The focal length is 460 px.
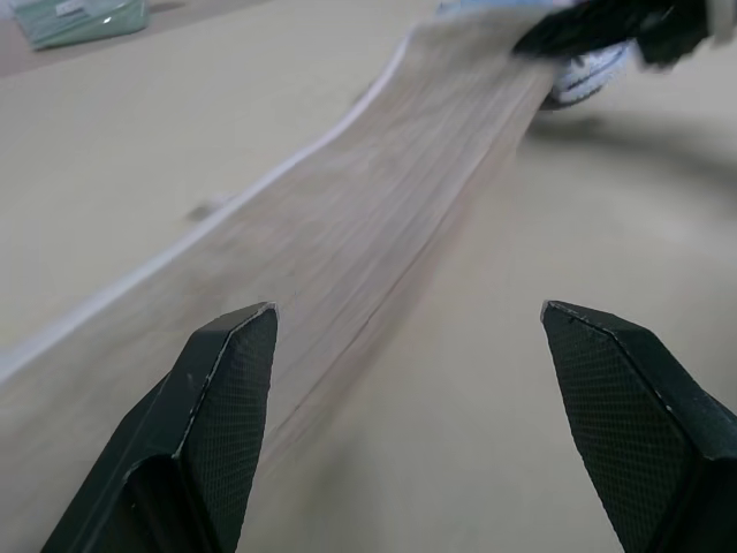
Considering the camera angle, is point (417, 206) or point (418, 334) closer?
point (418, 334)

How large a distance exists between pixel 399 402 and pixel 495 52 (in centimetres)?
22.4

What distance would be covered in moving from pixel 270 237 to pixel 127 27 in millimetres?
428

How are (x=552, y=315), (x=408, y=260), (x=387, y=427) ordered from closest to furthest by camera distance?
(x=552, y=315)
(x=387, y=427)
(x=408, y=260)

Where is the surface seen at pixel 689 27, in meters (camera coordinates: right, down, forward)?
(0.160, -0.126, 0.223)

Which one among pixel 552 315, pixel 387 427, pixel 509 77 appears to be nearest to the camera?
pixel 552 315

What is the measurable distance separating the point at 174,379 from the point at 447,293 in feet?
0.438

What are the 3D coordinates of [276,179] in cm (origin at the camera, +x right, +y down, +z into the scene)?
(-4.9, -5.3, 24.2)

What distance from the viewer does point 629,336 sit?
7.5 centimetres

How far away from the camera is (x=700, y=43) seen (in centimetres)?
22.9

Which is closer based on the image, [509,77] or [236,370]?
[236,370]

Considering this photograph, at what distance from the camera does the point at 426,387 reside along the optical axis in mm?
157

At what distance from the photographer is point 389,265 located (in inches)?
7.65

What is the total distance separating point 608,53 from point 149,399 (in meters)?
0.365

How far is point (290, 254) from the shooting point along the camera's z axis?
19.8 cm

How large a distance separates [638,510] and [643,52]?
0.253 meters

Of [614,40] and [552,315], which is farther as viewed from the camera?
[614,40]

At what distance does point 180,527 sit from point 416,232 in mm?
166

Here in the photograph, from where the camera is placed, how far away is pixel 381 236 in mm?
207

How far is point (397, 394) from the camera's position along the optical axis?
0.507ft

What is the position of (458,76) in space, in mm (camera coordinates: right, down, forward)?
(56, -125, 280)

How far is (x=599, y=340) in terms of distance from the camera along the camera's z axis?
0.257 ft

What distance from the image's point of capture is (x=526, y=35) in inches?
10.15
